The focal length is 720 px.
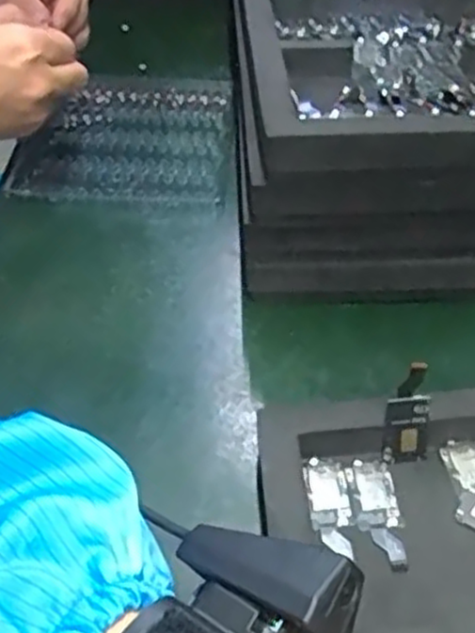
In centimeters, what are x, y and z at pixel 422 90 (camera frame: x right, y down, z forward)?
(12.4, -15.1, 47.1)

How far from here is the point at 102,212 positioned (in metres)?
0.567

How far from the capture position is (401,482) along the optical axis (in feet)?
1.209

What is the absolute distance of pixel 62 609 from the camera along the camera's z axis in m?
0.251

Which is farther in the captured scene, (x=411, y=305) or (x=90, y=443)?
(x=411, y=305)

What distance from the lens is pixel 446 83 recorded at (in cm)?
48.6

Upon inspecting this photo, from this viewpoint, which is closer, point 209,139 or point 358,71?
point 358,71

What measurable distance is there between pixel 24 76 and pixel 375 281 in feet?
0.886

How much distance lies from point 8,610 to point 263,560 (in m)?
0.090

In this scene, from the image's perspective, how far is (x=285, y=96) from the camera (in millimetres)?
431

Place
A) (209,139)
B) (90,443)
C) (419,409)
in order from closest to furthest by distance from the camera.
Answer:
1. (90,443)
2. (419,409)
3. (209,139)

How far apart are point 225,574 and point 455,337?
246 millimetres

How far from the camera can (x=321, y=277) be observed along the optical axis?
47.4 cm

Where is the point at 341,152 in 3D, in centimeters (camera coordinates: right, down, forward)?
(6.0, -9.4, 40.9)

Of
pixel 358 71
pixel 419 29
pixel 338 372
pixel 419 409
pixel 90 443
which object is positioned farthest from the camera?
pixel 419 29

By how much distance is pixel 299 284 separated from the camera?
1.561 feet

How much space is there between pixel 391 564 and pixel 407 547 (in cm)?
1.2

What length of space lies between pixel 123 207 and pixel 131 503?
1.071 ft

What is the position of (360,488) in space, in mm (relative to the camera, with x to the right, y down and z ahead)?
(63, 87, 365)

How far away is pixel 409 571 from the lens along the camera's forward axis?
327 millimetres

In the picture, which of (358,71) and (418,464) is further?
(358,71)

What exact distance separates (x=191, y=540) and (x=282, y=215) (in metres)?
0.218

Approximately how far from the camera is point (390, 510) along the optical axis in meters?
0.352
